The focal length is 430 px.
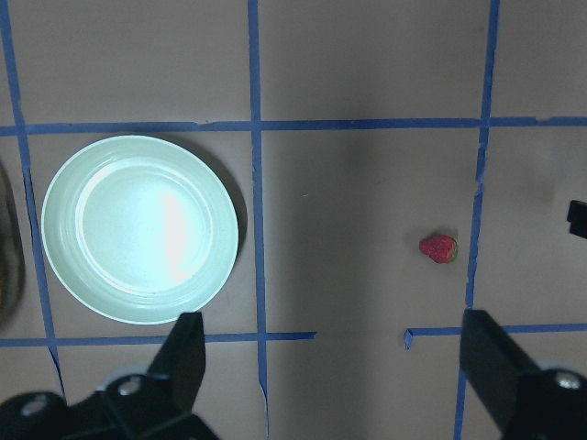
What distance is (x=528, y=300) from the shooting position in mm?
493

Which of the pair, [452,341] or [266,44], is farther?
[452,341]

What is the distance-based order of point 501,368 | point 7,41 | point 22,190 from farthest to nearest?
point 22,190
point 7,41
point 501,368

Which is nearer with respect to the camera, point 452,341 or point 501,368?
point 501,368

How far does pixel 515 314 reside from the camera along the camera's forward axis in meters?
0.50

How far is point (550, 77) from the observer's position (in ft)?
1.44

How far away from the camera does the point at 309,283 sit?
478 mm

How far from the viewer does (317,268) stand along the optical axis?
1.555 ft

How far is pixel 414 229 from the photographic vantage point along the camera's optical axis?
0.47 meters

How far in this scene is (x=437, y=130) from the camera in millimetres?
445

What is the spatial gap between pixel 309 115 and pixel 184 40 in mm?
141

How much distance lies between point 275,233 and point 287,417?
230 mm

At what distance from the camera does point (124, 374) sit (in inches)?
19.47

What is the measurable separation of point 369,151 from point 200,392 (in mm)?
339

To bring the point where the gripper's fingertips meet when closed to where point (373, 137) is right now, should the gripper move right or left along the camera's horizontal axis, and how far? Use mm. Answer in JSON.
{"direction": "right", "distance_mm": 64}

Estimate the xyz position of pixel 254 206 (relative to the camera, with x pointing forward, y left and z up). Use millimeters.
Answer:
(456, 49, 12)

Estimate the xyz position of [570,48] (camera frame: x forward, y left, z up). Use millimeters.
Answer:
(433, -273, 173)

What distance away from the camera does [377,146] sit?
44.7cm

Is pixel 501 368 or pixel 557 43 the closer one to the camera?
pixel 501 368

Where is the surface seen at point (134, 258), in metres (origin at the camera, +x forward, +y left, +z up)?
(0.459, 0.178, -0.043)

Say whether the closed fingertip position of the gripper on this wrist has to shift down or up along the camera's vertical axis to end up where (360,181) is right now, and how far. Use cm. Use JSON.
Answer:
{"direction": "up", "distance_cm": 7.7}

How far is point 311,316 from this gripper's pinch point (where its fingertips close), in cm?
33.6

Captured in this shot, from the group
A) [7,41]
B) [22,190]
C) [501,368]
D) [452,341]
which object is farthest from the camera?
[452,341]

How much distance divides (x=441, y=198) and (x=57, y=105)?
1.332 feet

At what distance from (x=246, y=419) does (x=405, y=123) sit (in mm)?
389

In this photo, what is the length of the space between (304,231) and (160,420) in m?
0.38

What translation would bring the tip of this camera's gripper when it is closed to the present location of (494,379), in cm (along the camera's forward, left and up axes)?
(-3.8, -4.3, -0.7)
